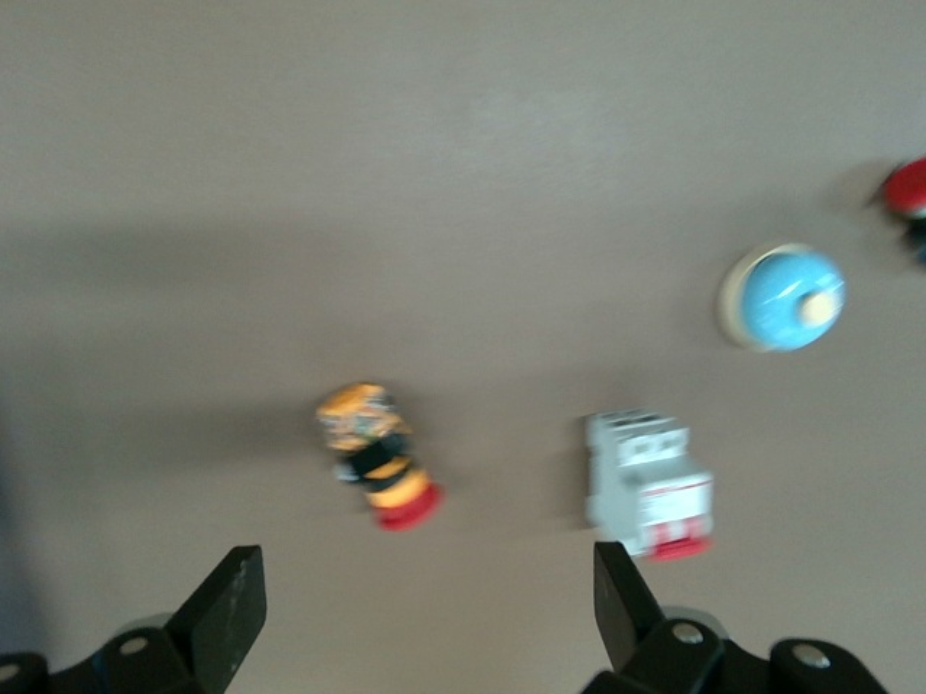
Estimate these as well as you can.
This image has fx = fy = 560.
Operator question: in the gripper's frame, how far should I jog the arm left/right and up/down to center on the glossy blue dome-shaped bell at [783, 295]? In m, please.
Right: 0.190 m and up: 0.072 m.
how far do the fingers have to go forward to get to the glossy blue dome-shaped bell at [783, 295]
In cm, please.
15.6 cm.
